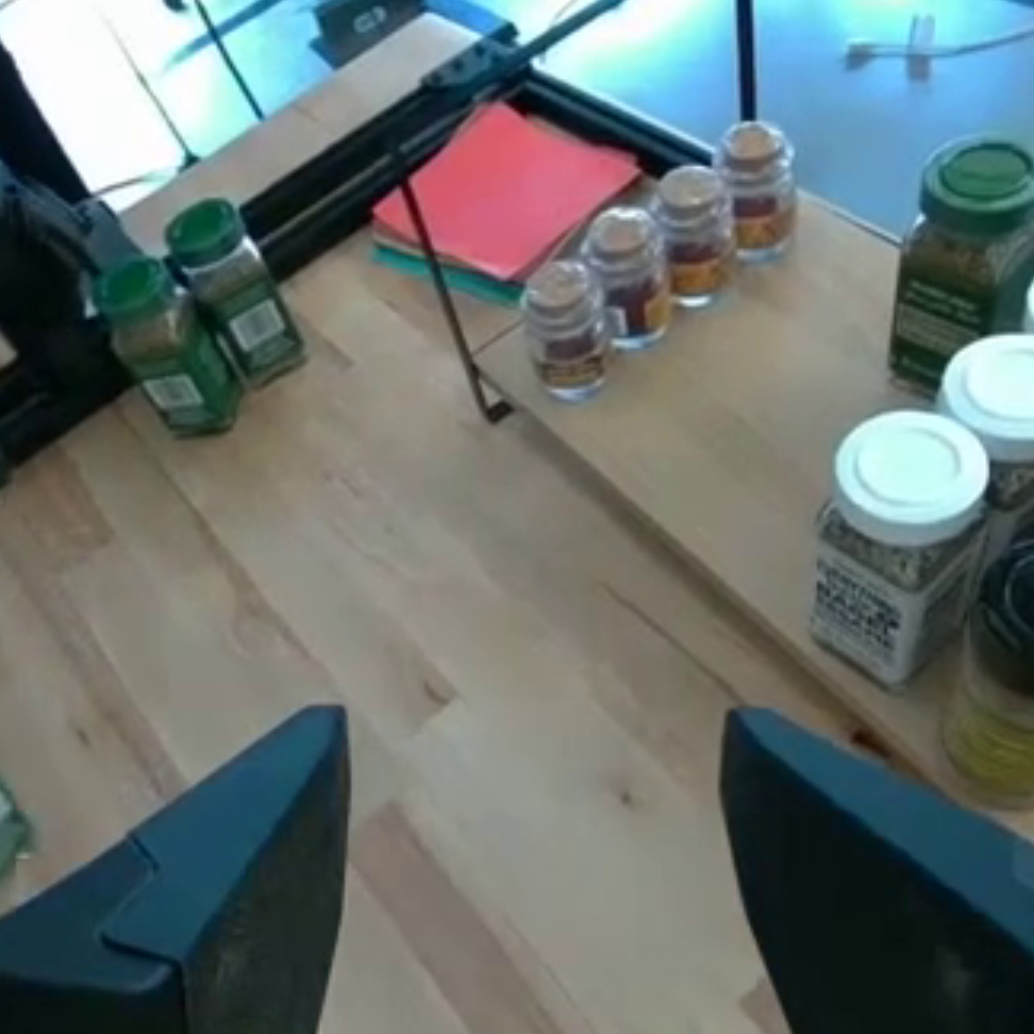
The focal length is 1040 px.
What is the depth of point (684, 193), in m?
0.497
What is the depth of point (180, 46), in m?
2.671
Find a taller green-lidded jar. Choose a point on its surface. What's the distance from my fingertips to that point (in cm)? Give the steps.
Where the fingertips would meet: pixel (544, 747), depth ≈ 10.9 cm
Taller green-lidded jar: pixel (971, 218), depth ≈ 38.0 cm
Forward = object depth − fingertip depth = 38.0 − 10.9 = 27.1 cm
Right of the fingertips ≈ 18.5 cm
Down from the fingertips ≈ -14.9 cm
Total distance = √(forward² + right² + down²) = √(27.1² + 18.5² + (-14.9)²) = 36.0 cm
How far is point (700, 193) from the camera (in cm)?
49.7
